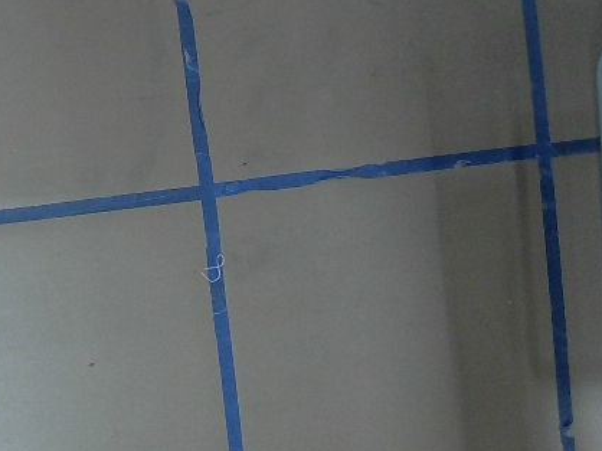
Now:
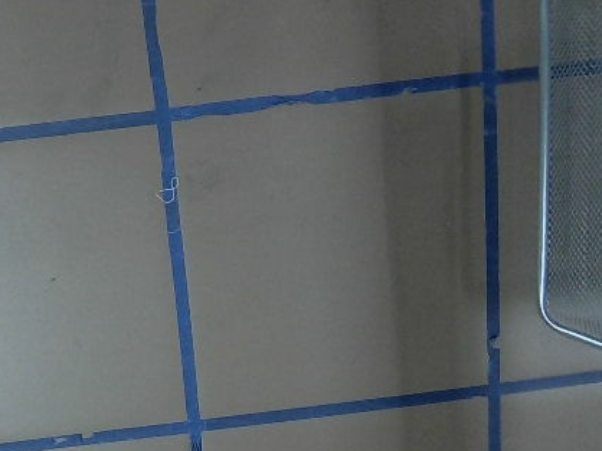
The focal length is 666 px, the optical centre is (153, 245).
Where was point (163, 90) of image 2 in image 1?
[207, 165]
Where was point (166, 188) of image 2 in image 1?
[211, 266]
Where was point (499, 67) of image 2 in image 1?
[553, 139]
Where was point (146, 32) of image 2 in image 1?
[189, 107]
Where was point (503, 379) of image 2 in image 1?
out of view
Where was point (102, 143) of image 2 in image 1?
[145, 220]
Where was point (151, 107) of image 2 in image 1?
[196, 183]
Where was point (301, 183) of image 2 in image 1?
[353, 260]
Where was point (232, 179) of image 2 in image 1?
[281, 256]
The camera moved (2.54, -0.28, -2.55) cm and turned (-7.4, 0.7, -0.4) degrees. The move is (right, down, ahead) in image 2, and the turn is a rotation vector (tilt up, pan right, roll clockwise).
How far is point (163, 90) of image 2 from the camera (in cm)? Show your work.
In image 1: (207, 165)
Lens distortion: small
Without the rotation = (207, 165) rotated by (7.4, -0.7, 0.4) degrees = (201, 76)
Shift in x = 201 − 163 = 38 px
Pixels from centre = 201 − 153 = 48 px
Depth = (focal length × move right − pixels from centre × move ahead) ÷ shift = (666 × 2.54 − 48 × (-2.55)) ÷ 38 = (1691.64 − (-122.4)) ÷ 38 = 1814.04 ÷ 38 = 47.7 cm
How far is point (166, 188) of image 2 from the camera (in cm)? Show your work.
In image 1: (211, 266)
Lens distortion: small
Without the rotation = (211, 266) rotated by (7.4, -0.7, 0.4) degrees = (203, 180)
Shift in x = 203 − 166 = 37 px
Pixels from centre = 203 − 153 = 50 px
Depth = (focal length × move right − pixels from centre × move ahead) ÷ shift = (666 × 2.54 − 50 × (-2.55)) ÷ 37 = (1691.64 − (-127.5)) ÷ 37 = 1819.14 ÷ 37 = 49.2 cm
